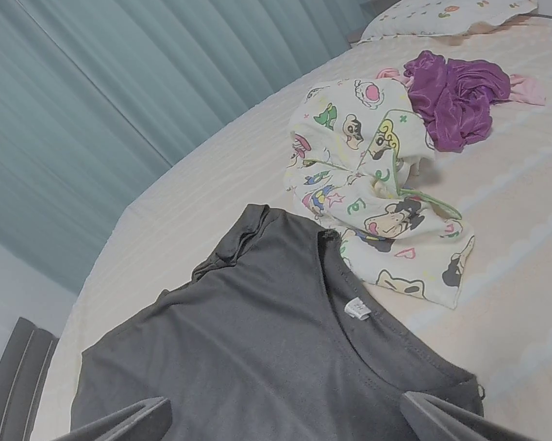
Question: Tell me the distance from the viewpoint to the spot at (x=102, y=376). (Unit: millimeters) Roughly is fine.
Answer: 340 mm

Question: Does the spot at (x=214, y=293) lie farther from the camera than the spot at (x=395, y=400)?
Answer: yes

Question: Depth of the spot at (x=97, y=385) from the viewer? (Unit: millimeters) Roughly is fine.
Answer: 331 mm

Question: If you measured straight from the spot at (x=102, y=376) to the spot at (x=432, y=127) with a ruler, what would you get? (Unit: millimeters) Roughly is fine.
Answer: 668 mm

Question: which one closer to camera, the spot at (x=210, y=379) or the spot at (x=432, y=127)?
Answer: the spot at (x=210, y=379)

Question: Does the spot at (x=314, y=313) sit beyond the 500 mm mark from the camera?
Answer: no

